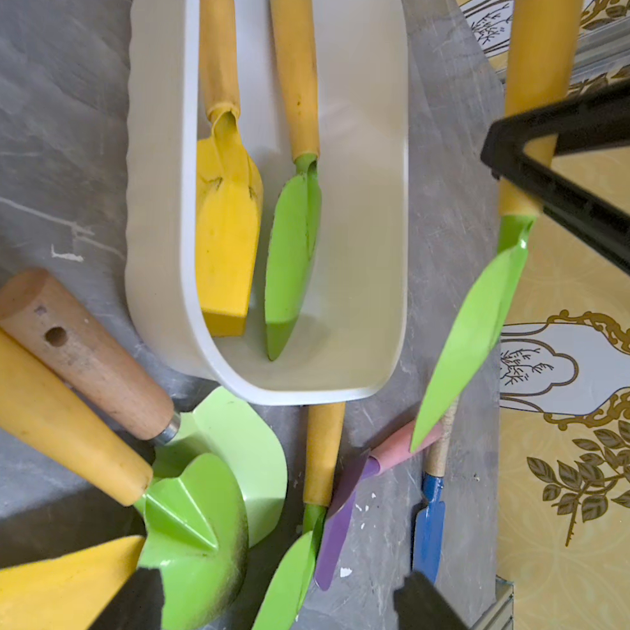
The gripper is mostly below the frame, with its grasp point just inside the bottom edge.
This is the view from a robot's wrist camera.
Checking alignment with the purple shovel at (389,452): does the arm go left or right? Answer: right
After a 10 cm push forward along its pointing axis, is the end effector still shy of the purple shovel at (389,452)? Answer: Yes
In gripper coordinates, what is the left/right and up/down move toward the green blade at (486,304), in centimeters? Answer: 9.6 to the right; 2.1 up
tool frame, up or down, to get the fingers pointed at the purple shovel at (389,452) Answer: down
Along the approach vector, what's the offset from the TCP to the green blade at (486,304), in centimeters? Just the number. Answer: 11.5
